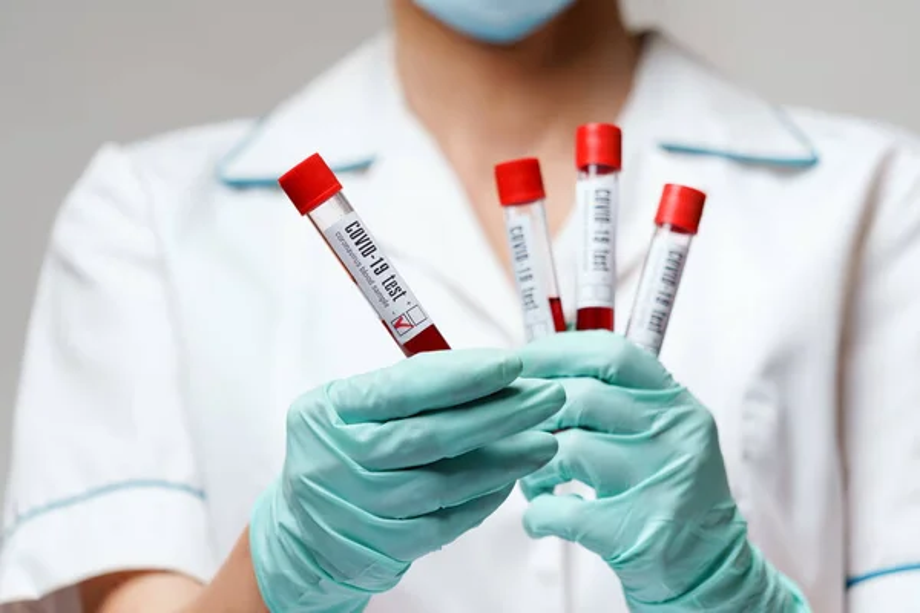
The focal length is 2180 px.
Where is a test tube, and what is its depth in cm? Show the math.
Location: (597, 222)
Endpoints: (595, 328), (600, 124)
Size in pixels = sqrt((600 - 595)^2 + (328 - 124)^2) = 204 px
True size ≈ 6.9 cm
Depth = focal length * true size / size in pixels = 2180 * 6.9 / 204 = 73.7 cm
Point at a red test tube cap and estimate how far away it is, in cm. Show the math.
Location: (310, 184)
Endpoints: (289, 195), (335, 173)
Size in pixels = sqrt((335 - 289)^2 + (195 - 173)^2) = 51 px
True size ≈ 1.6 cm
Depth = focal length * true size / size in pixels = 2180 * 1.6 / 51 = 68.4 cm
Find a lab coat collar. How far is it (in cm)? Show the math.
Location: (655, 101)
Endpoints: (223, 161), (779, 111)
Size in pixels = sqrt((779 - 223)^2 + (161 - 111)^2) = 558 px
True size ≈ 23.7 cm
Depth = focal length * true size / size in pixels = 2180 * 23.7 / 558 = 92.6 cm
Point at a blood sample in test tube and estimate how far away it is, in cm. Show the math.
Location: (361, 256)
Endpoints: (296, 166), (430, 350)
Size in pixels = sqrt((430 - 296)^2 + (350 - 166)^2) = 228 px
True size ≈ 7.3 cm
Depth = focal length * true size / size in pixels = 2180 * 7.3 / 228 = 69.8 cm
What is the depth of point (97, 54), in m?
1.181
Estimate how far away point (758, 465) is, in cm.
85.6
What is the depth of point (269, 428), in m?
0.858
